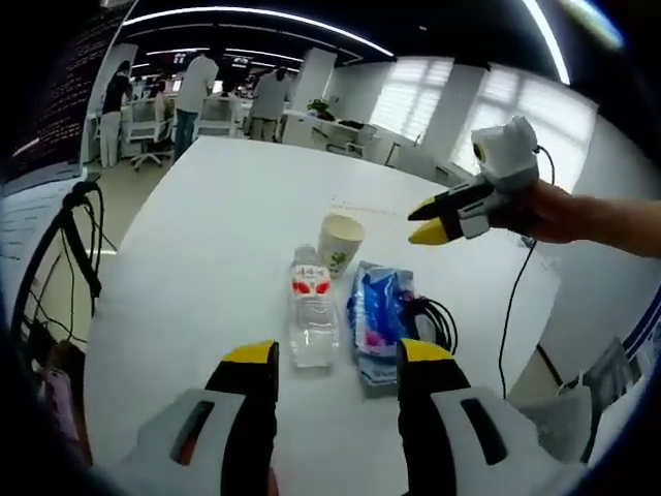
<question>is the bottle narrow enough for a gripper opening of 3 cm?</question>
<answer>No</answer>
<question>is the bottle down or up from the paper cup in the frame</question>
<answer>Down</answer>
